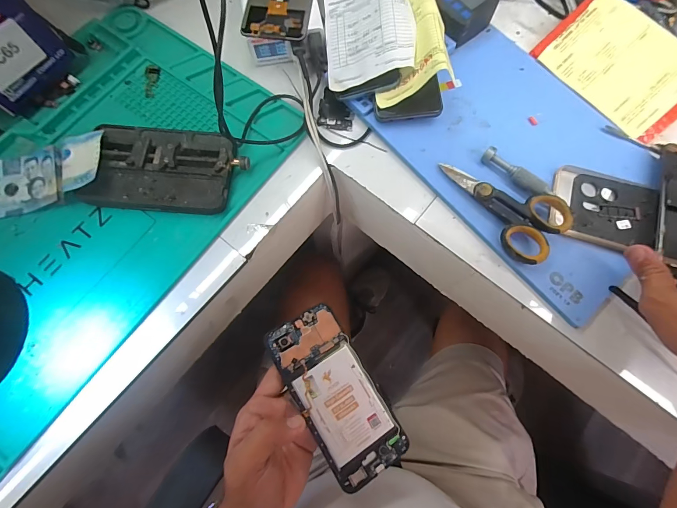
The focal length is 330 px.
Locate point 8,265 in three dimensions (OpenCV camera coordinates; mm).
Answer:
(-318, 12, 331)

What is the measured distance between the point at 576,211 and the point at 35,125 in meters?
0.594

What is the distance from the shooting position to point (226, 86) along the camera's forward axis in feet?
1.285

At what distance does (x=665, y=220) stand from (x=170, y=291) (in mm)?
498

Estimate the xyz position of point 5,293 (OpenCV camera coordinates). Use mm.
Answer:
(-204, 25, 210)

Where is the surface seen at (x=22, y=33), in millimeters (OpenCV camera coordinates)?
(-319, -223, 353)

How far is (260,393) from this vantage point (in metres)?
0.303

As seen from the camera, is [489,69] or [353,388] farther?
[489,69]

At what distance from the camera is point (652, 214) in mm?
328

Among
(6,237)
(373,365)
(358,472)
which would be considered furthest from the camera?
(373,365)

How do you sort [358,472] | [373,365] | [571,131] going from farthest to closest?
[373,365], [571,131], [358,472]

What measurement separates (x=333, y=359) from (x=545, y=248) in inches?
9.22

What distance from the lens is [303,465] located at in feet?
1.004

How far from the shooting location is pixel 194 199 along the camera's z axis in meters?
0.342

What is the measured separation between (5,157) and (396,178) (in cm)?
41.6

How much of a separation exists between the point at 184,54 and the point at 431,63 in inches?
11.48

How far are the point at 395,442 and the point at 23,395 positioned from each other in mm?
333

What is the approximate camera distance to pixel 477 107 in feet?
1.259

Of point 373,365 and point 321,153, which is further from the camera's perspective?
point 373,365

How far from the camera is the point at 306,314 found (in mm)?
328

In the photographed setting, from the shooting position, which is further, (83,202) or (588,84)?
(588,84)

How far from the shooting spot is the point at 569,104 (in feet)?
1.269

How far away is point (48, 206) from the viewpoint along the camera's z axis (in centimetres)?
35.0
